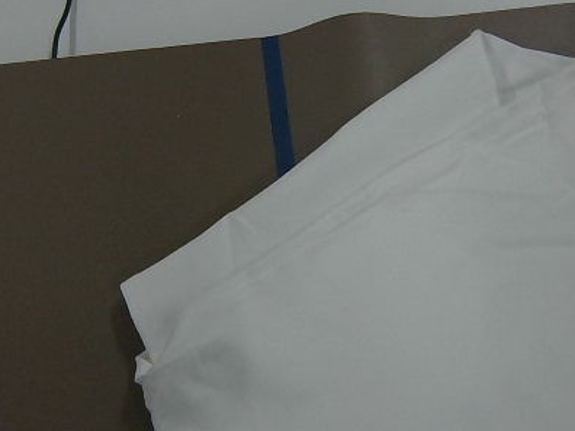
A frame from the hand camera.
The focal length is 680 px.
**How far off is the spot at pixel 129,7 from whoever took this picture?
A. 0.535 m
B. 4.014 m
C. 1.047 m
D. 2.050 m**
A. 0.535 m

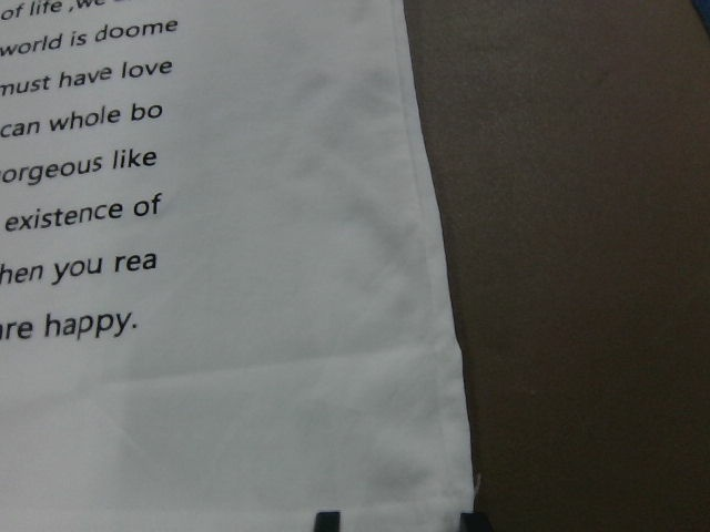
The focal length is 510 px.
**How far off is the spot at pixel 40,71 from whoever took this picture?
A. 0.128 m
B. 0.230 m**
B. 0.230 m

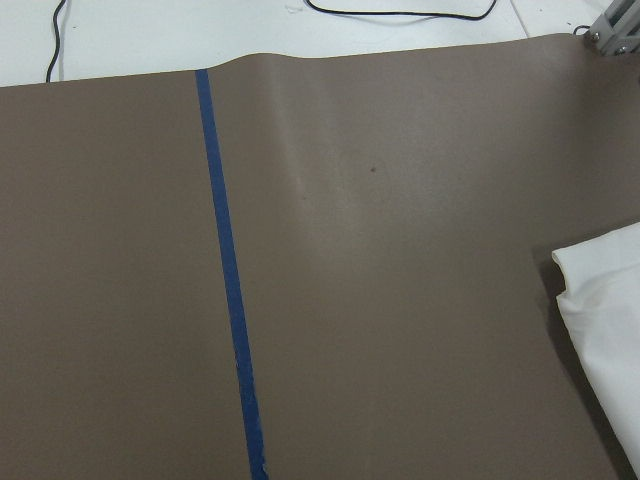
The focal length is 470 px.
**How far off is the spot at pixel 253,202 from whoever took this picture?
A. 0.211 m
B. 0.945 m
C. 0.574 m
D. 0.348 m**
D. 0.348 m

